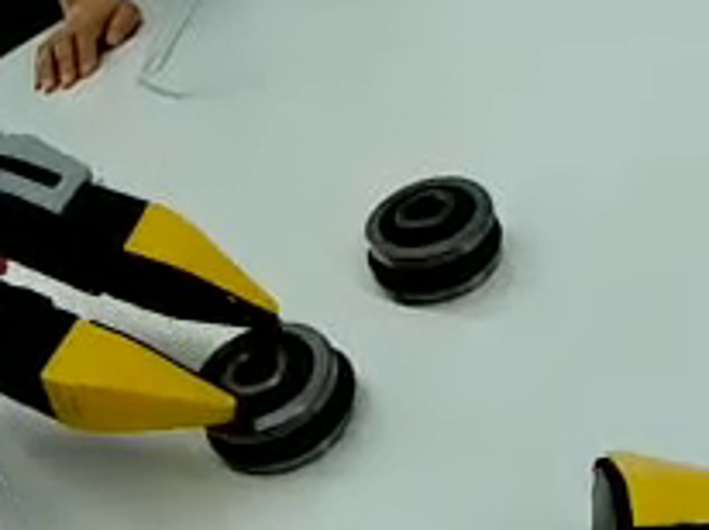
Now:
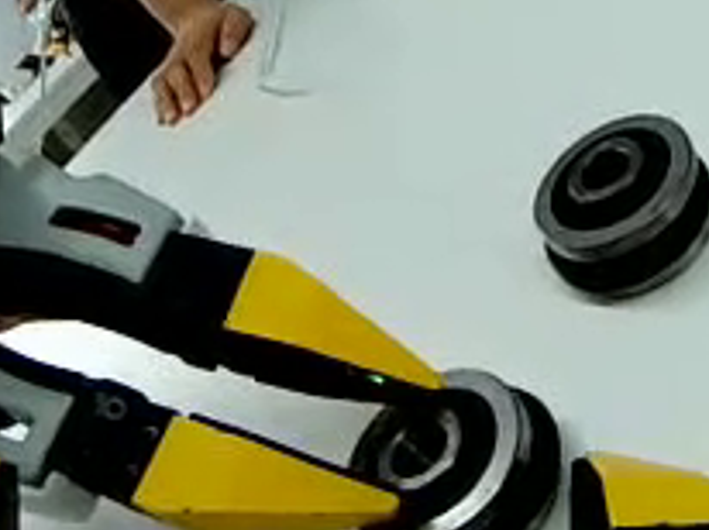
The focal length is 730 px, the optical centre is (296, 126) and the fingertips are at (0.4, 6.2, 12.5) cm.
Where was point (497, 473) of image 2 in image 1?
[307, 397]
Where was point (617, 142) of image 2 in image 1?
[438, 192]
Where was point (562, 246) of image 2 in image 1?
[381, 253]
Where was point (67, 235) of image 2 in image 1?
out of view
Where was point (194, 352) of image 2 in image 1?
[81, 281]
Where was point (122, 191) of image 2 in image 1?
[45, 148]
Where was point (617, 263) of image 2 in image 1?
[418, 275]
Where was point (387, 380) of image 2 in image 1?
[245, 311]
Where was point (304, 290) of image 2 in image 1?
[189, 235]
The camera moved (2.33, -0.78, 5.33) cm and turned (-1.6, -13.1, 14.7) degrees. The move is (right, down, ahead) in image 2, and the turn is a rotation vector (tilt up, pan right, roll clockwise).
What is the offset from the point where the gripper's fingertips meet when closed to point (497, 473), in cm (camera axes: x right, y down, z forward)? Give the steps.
In image 1: (307, 397)
Lens distortion: too large to triangulate
Estimated depth ≈ 11.5 cm
Right of the camera ≈ 3.5 cm
Down from the camera ≈ 6.1 cm
From the fingertips = (right, down, depth) − fingertips = (3.5, 6.1, 11.5) − (0.4, 6.2, 12.5) = (3.1, -0.1, -1.0) cm
Would the fingertips close on that exact spot? maybe
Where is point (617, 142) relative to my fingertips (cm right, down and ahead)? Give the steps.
In image 1: (438, 192)
Lens distortion: significant, but it mostly cancels in the depth
Corrected for the turn = (438, 192) rotated by (1.6, 13.1, -14.7) degrees = (631, 112)
Shift in y = 112 − 142 = -30 px
Pixels from centre = 112 − 126 = -14 px
Depth = (focal length × move down − pixels from centre × move ahead) / shift = (730 × (-0.78) − (-14) × 5.33) / (-30) = (-569.4 − (-74.62)) / (-30) = -494.78 / (-30) = 16.5 cm
Right of the camera ≈ 7.8 cm
Down from the camera ≈ 0.4 cm
From the fingertips = (right, down, depth) − fingertips = (7.8, 0.4, 16.5) − (0.4, 6.2, 12.5) = (7.4, -5.8, 4.0) cm
Would the fingertips close on that exact spot? no
